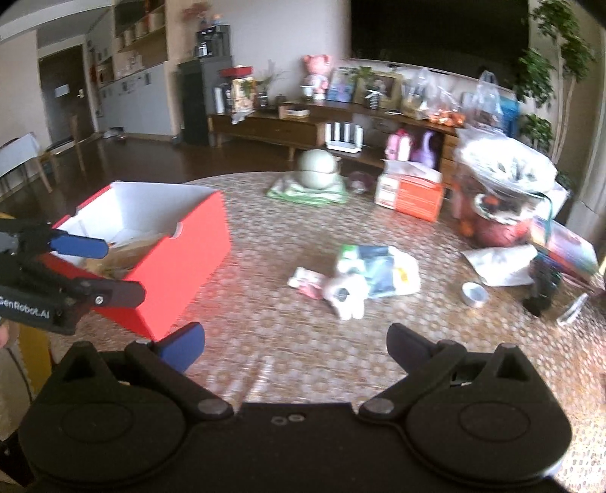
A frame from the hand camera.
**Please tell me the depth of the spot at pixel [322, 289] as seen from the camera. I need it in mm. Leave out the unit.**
358

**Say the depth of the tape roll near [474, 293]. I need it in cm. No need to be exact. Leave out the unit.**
36

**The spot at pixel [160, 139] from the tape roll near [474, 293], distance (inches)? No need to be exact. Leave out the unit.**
140

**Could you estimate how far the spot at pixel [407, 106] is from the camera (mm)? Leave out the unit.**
1409

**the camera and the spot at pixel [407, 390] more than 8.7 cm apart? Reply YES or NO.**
NO.

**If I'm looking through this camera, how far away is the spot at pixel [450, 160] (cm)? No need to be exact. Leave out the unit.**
136

